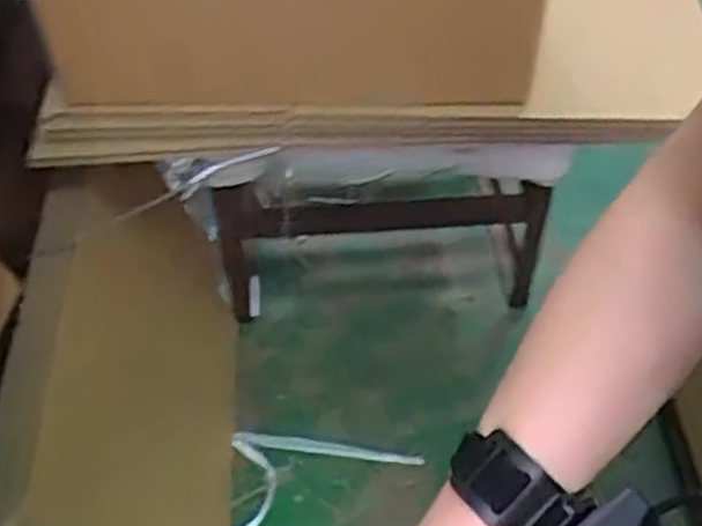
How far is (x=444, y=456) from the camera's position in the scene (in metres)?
1.546

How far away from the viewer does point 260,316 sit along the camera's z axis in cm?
170.4

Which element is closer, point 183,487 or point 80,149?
point 80,149

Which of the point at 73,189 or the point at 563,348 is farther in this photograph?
the point at 73,189

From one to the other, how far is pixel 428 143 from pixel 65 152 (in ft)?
1.554

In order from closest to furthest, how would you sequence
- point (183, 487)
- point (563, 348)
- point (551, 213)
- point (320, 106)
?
1. point (563, 348)
2. point (320, 106)
3. point (183, 487)
4. point (551, 213)

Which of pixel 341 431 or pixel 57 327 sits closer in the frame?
pixel 57 327

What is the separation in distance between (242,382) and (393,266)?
15.47 inches

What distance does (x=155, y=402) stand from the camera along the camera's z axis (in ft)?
4.564

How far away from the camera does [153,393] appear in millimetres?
1386

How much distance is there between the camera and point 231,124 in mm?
1172

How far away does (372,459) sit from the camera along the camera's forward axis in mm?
1555

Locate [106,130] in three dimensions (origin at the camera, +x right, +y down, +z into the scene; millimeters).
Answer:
(-314, -172, 1180)

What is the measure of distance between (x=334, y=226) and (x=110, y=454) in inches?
19.95

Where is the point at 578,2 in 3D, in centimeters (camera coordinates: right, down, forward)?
(41.1, -46.9, 160.6)

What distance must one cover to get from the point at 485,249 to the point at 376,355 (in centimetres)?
32.9

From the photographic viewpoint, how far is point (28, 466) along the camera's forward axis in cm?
117.9

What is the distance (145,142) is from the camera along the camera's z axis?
46.92 inches

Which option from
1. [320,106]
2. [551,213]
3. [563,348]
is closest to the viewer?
[563,348]

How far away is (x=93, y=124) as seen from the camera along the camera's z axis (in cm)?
118.1

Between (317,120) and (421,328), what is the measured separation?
2.219 feet

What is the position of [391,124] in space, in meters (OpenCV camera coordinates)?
(0.054, -0.184, 1.197)

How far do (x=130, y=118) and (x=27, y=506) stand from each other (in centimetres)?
50.9
